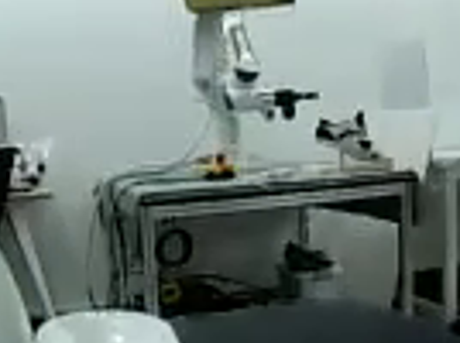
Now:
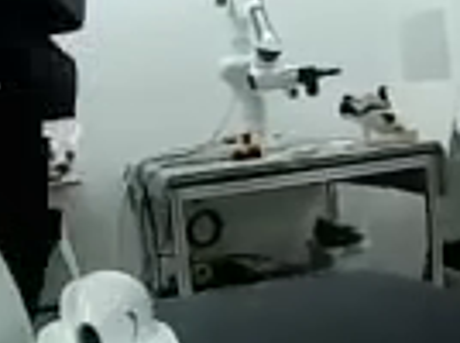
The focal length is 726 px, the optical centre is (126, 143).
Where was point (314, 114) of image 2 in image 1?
[288, 138]
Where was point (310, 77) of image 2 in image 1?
[287, 100]
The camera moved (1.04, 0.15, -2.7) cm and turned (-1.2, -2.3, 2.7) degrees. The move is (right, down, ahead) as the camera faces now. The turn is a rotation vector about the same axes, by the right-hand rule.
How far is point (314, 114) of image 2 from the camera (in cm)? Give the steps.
Same point in image 1: (288, 138)
Lens distortion: small
With the camera's turn undone = (288, 138) rotated by (1.2, 2.3, -2.7) degrees = (318, 114)
Shift in x = 318 - 314 = 4 px, too small to triangulate
Depth ≈ 290.7 cm
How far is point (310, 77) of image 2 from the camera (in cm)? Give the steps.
Same point in image 1: (287, 100)
Lens distortion: too large to triangulate
Depth ≈ 262.6 cm
